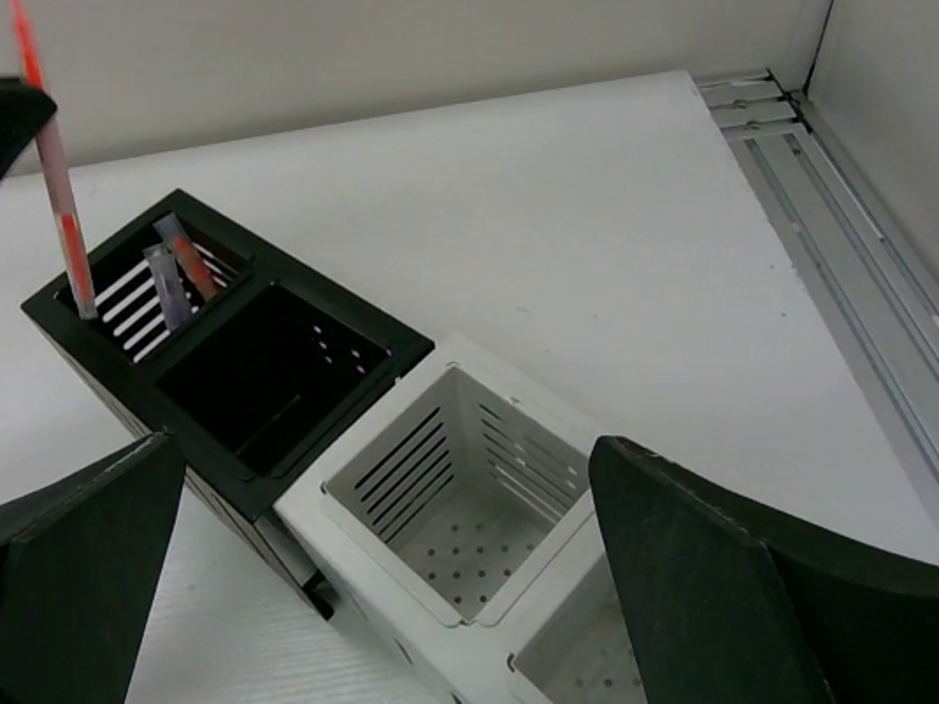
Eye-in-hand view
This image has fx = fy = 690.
Q1. Is the black container at <276, 364> leftwards compared to the claw?
[A] Yes [B] No
A1. A

Q2. What is the remaining forward travel for the fingers to reach the black container at <276, 364>?
[A] 15.1 cm [B] 21.4 cm
A2. A

